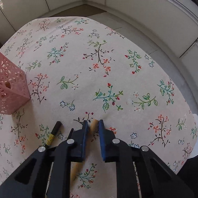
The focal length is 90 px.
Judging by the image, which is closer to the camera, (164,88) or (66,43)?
(164,88)

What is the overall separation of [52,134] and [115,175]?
0.370 ft

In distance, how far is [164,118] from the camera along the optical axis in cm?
12.7

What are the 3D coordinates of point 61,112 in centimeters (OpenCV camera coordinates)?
(-5.4, 1.9, 12.9)

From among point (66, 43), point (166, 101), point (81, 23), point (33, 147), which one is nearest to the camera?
point (33, 147)

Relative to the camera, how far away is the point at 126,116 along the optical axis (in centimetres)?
12.8

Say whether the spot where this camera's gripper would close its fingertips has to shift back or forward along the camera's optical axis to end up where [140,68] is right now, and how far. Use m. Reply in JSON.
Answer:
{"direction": "forward", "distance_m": 0.020}

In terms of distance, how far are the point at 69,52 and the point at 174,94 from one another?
215 mm

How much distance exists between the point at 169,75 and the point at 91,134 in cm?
59.0

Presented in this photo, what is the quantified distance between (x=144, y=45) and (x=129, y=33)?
0.138 meters

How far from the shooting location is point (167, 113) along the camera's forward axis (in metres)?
0.129

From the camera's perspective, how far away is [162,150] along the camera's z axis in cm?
11.4

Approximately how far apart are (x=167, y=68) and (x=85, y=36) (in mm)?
563

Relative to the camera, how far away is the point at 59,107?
0.427 ft

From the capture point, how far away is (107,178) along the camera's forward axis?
10.4cm

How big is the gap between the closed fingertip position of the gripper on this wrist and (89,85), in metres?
0.061

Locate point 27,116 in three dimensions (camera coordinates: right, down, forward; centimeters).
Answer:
(-12.3, 2.9, 12.6)

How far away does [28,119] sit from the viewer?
0.124 meters

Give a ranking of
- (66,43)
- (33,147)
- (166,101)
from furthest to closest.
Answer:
1. (66,43)
2. (166,101)
3. (33,147)

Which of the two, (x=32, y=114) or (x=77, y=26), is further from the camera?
(x=77, y=26)

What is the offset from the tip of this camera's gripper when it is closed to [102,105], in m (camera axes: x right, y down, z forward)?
(0.012, -0.031, 0.004)

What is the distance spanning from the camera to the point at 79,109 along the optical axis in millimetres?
130

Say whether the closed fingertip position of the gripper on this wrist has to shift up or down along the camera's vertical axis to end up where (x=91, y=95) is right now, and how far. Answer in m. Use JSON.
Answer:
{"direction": "up", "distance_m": 0.044}

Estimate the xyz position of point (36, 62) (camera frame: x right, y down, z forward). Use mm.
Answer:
(-125, -76, 151)

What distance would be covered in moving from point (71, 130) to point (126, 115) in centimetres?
8.0

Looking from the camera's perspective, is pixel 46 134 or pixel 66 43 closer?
pixel 46 134

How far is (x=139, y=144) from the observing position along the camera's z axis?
4.65 inches
